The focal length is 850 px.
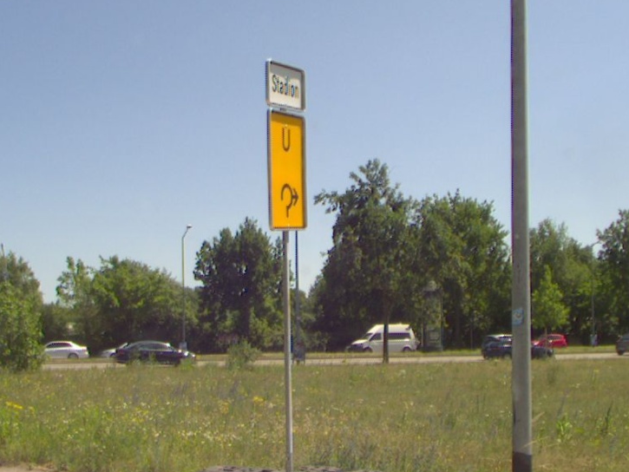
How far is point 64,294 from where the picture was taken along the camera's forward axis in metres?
68.5

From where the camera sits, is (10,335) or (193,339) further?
(193,339)

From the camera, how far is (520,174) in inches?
262

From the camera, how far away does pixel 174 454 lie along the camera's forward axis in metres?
9.08

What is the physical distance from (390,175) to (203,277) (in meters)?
26.1

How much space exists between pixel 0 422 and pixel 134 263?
210 ft

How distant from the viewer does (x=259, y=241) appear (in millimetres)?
68214

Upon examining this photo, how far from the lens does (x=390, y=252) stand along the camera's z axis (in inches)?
1787

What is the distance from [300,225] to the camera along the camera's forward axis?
7.26m

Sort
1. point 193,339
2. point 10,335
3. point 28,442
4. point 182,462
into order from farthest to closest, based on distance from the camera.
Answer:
point 193,339 > point 10,335 > point 28,442 > point 182,462

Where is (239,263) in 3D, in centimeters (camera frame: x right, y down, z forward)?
(-614, 214, 6849)

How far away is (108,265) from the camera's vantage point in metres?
67.7

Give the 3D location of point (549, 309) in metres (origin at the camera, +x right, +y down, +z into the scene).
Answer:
(13.38, 4.12, 50.27)

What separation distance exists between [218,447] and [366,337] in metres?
71.2

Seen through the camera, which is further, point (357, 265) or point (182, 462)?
point (357, 265)

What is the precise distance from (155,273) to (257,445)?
59905 millimetres

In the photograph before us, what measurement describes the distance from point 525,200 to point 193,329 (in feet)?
230

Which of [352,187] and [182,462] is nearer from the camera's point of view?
[182,462]

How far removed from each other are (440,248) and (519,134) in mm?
41094

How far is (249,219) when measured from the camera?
230ft

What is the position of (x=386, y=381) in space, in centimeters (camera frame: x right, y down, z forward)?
(227, 449, 2731)

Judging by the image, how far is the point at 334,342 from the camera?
7885 cm

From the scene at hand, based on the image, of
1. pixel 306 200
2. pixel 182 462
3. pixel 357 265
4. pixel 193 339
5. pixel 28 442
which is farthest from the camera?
pixel 193 339
